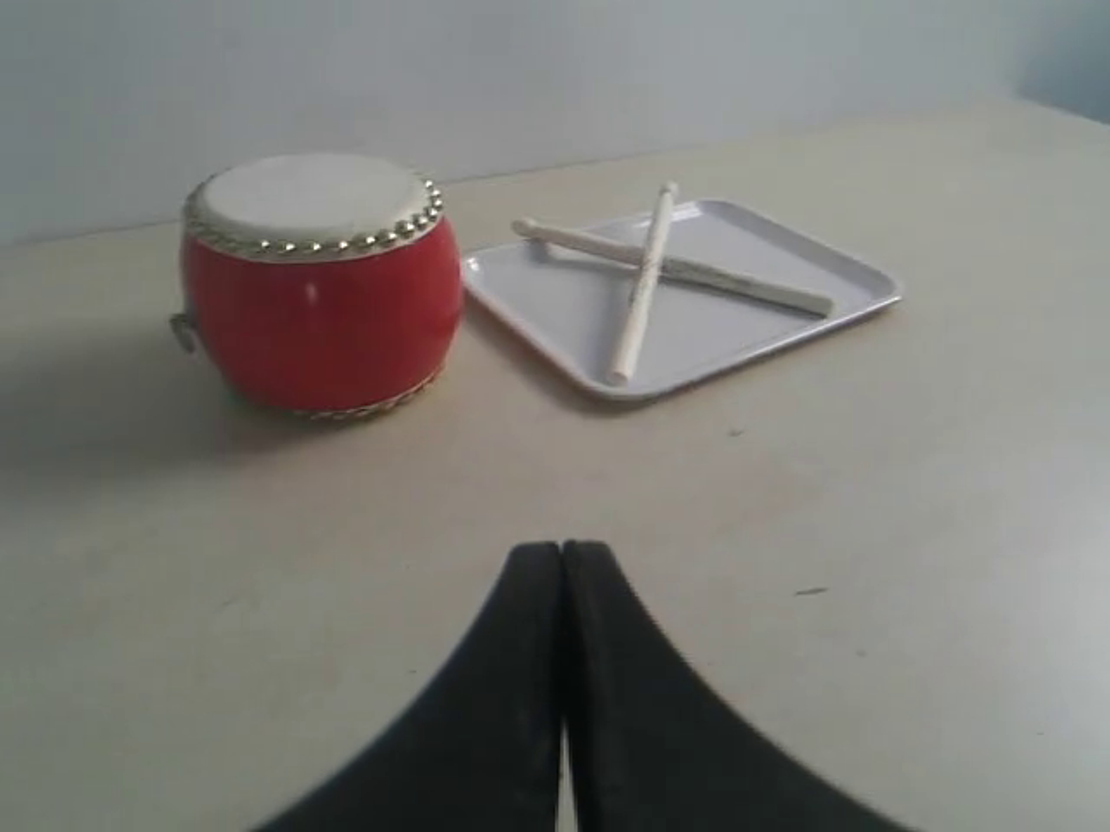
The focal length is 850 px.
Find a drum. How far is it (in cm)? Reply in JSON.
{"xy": [321, 276], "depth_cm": 38.1}
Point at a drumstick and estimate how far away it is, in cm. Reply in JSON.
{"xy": [680, 269], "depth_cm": 57.2}
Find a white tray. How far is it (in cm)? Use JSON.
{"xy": [561, 299], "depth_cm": 55.1}
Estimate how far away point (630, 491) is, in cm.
39.8
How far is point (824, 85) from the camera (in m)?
0.866
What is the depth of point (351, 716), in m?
0.297
